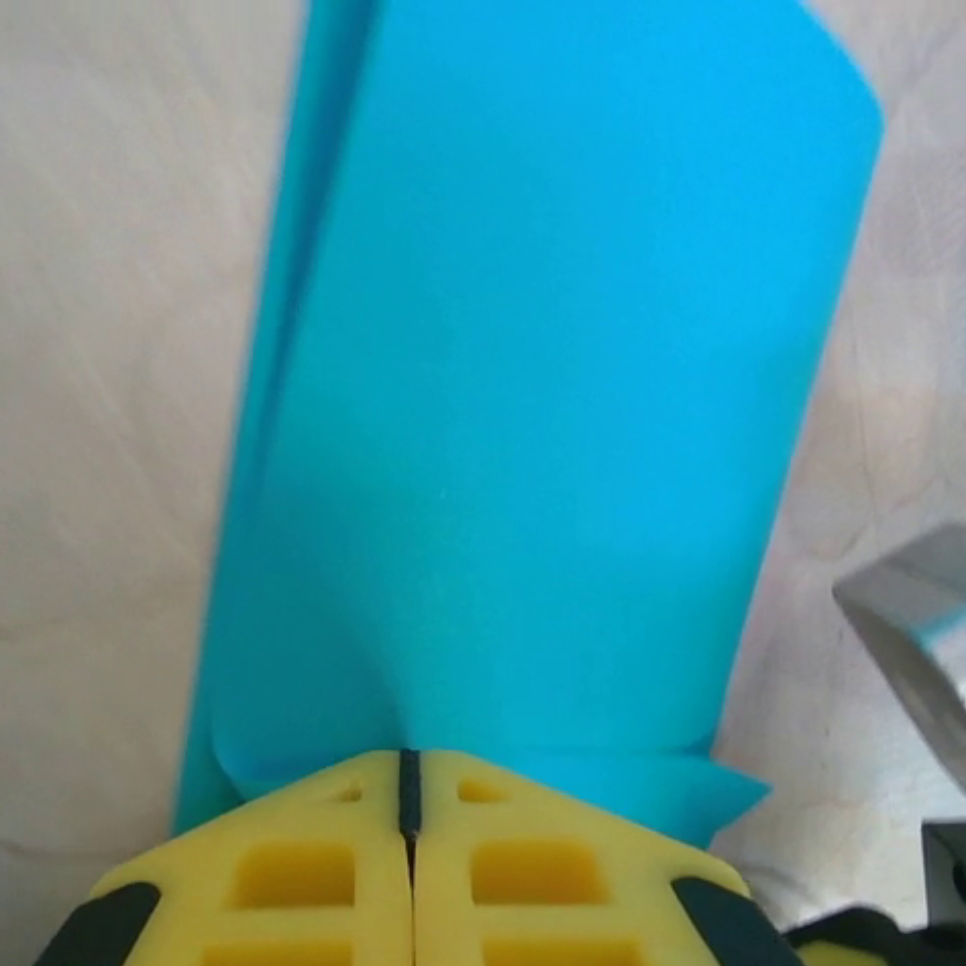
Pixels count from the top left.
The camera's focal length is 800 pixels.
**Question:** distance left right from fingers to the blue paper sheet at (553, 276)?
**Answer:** 1.7 centimeters right

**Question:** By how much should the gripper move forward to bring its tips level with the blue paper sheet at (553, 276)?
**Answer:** 2.9 centimeters

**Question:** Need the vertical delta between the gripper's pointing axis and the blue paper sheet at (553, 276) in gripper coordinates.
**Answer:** 5.4 centimeters up

